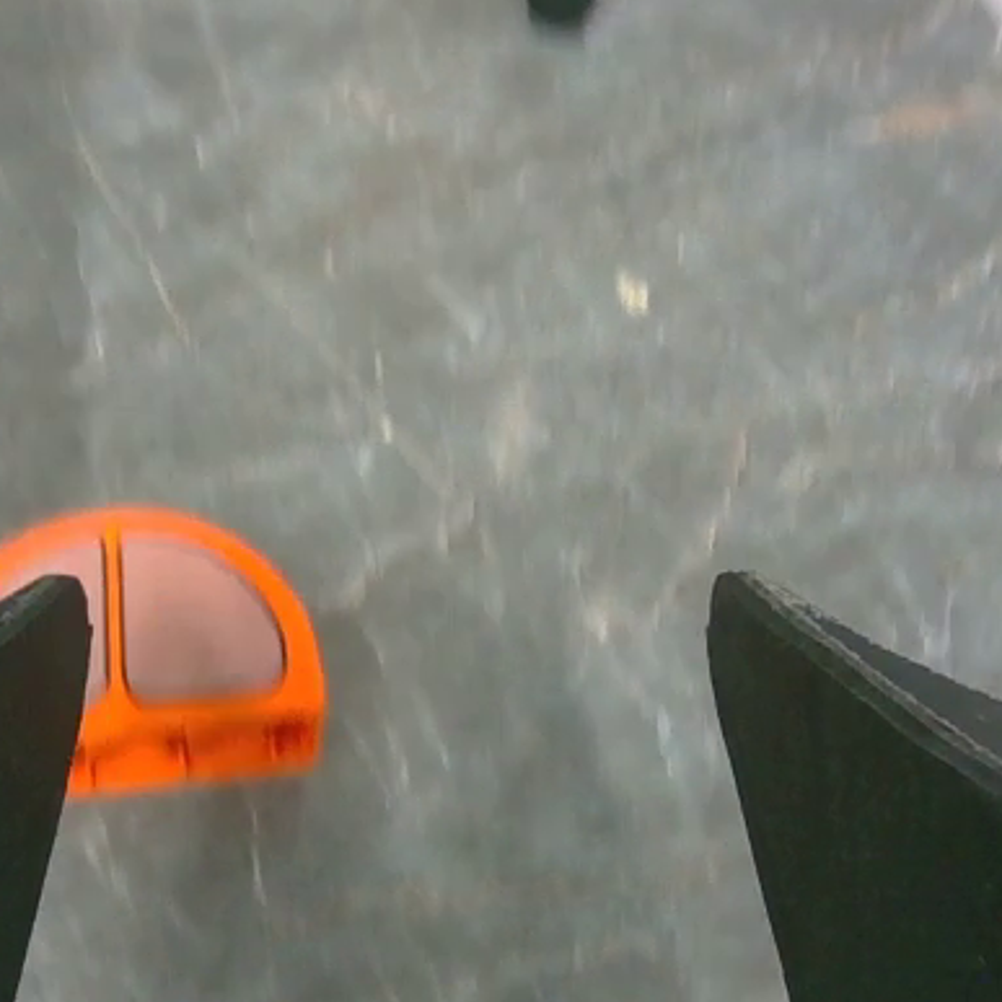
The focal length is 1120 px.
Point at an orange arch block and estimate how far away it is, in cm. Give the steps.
Pixel: (185, 661)
Edges: (102, 507), (138, 790)
Apparent size = sqrt((138 - 102)^2 + (790 - 507)^2) = 285 px
Real size ≈ 4.4 cm
Distance from the camera = focal length * real size / apparent size = 1120 * 4.4 / 285 = 17.3 cm
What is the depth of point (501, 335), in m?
0.254
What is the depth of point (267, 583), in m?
0.178
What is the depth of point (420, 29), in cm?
30.4
